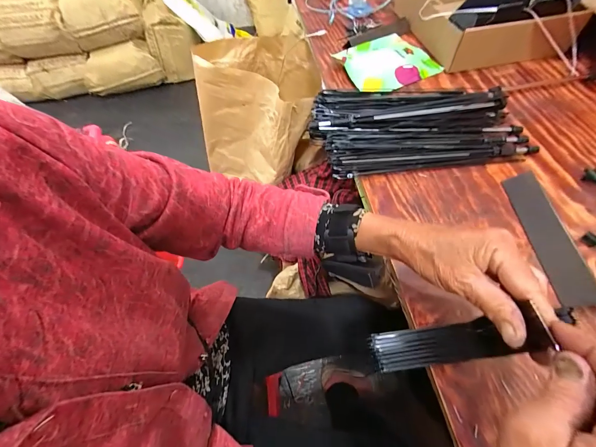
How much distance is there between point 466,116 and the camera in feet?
1.584

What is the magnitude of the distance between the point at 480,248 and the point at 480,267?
16 mm

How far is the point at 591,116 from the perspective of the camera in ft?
1.752

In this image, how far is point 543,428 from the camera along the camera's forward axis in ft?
0.519

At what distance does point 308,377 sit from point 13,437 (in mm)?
993

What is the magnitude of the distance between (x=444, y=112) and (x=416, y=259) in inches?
13.71

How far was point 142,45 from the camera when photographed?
2055 millimetres

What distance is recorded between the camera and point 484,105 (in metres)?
0.482

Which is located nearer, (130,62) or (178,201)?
(178,201)

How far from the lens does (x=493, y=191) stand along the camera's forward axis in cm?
44.1

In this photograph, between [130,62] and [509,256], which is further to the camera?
[130,62]

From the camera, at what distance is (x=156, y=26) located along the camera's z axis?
1963mm

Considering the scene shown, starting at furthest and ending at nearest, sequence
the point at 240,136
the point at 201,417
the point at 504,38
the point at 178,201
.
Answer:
1. the point at 240,136
2. the point at 504,38
3. the point at 201,417
4. the point at 178,201

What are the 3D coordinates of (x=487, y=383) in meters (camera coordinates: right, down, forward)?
(0.198, 0.167, 0.294)

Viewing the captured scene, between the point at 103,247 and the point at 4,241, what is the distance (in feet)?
0.181

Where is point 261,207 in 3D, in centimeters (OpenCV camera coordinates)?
(-4.2, -1.9, 32.4)

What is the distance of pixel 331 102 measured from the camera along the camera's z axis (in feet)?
1.689

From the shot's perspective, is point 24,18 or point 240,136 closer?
point 240,136

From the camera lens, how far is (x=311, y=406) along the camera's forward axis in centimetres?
94.2

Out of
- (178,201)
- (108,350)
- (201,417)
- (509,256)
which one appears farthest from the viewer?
(201,417)

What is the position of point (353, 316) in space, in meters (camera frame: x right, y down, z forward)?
(0.106, 0.175, 0.533)

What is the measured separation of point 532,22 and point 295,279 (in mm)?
806

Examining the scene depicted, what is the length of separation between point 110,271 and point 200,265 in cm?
106.8
